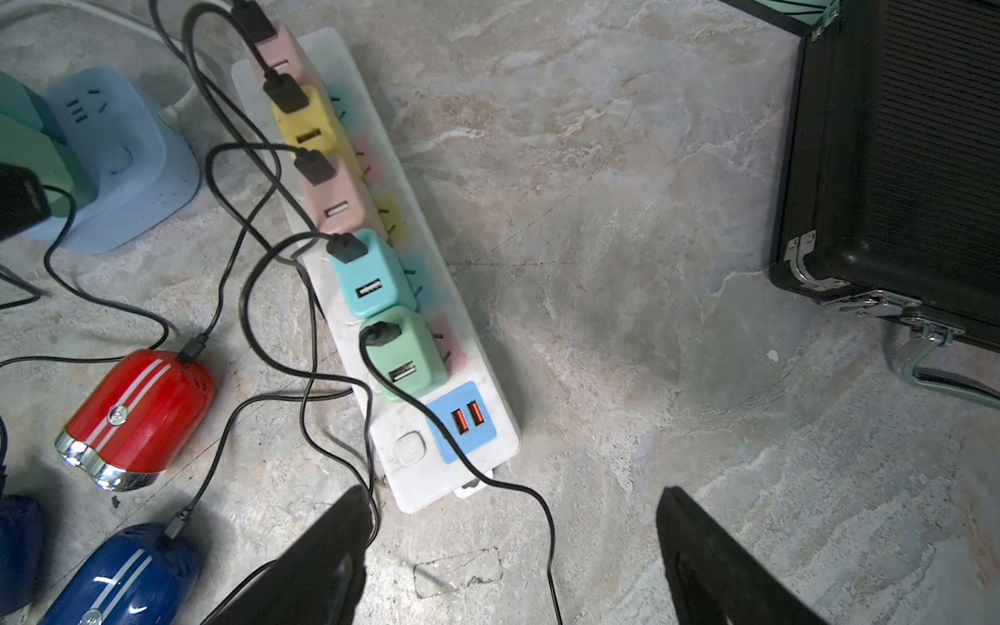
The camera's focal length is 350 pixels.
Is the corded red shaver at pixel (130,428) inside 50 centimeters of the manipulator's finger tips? Yes
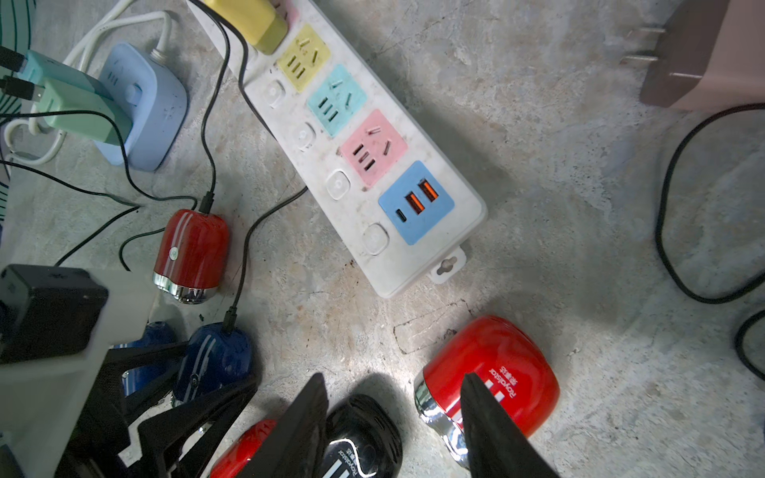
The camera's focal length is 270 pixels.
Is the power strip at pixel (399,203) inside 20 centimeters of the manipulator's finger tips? Yes
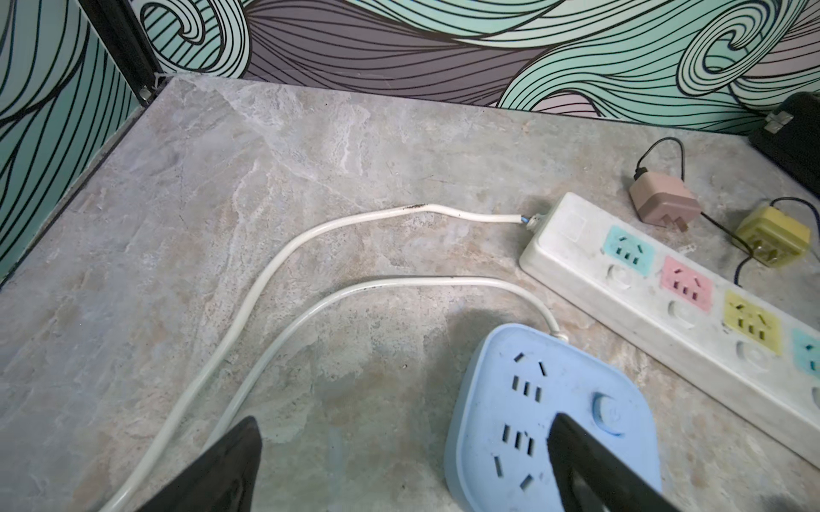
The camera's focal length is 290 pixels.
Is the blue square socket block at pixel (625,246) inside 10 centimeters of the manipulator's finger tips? No
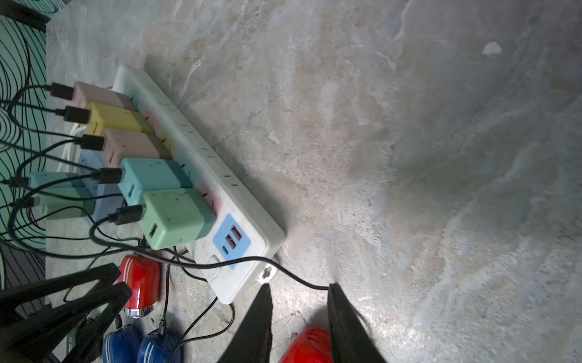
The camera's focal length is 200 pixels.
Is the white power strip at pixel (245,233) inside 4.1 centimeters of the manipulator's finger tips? No
